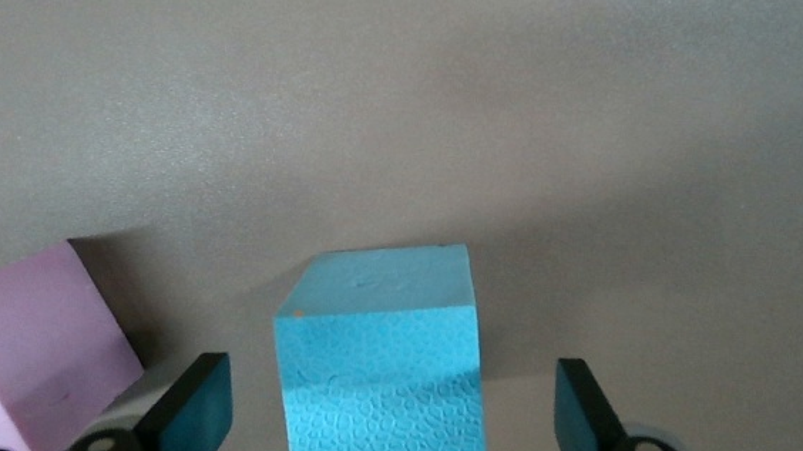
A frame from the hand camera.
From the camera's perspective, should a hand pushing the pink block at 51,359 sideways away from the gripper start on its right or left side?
Right
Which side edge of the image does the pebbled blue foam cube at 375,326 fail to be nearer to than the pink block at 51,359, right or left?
Left
